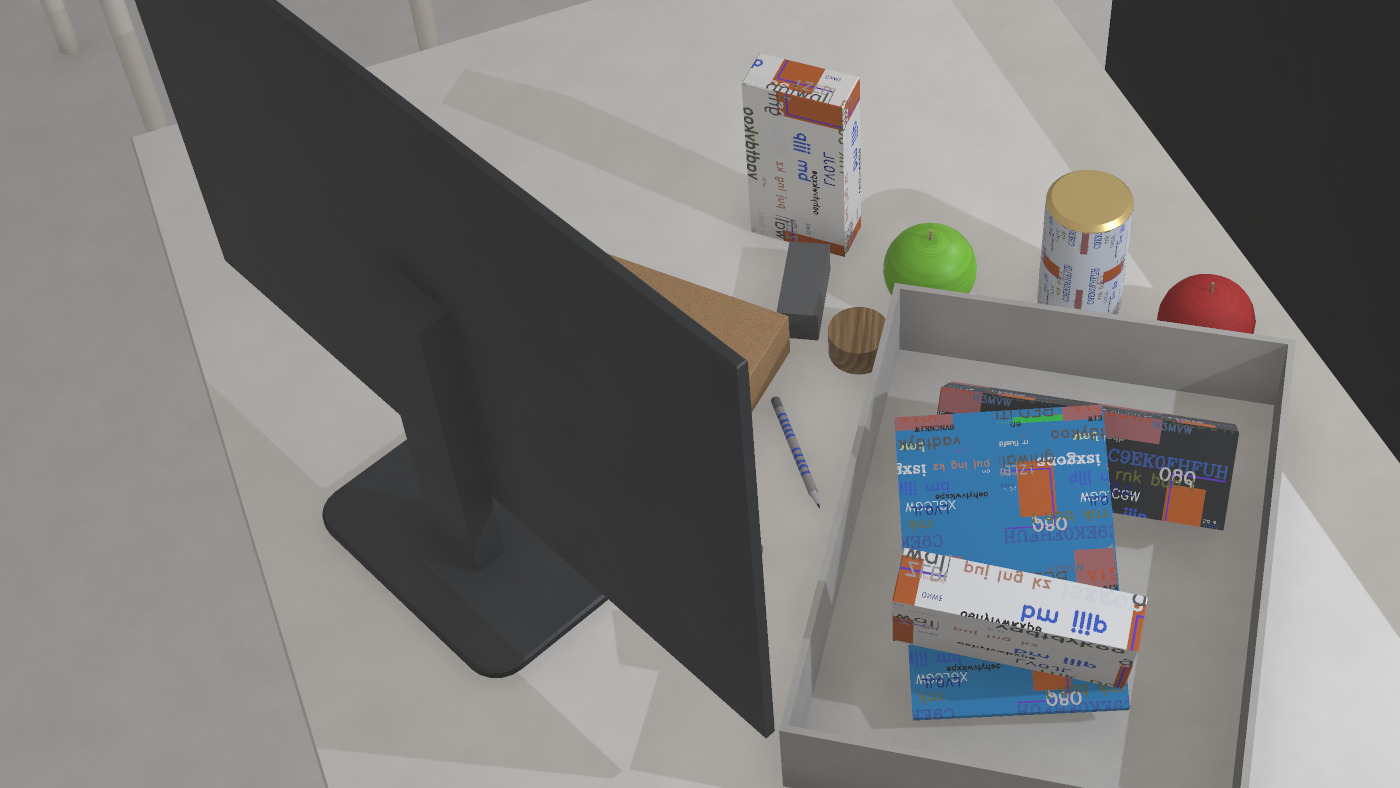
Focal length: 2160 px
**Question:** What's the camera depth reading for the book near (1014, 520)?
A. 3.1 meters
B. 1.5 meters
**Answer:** B

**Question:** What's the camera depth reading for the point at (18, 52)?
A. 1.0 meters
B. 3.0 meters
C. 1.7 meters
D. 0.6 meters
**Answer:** B

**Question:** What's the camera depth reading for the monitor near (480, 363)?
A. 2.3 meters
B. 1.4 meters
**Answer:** B

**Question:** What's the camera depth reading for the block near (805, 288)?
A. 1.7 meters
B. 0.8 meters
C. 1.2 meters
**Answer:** A

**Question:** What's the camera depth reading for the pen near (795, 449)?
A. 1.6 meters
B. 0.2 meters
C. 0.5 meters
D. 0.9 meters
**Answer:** A

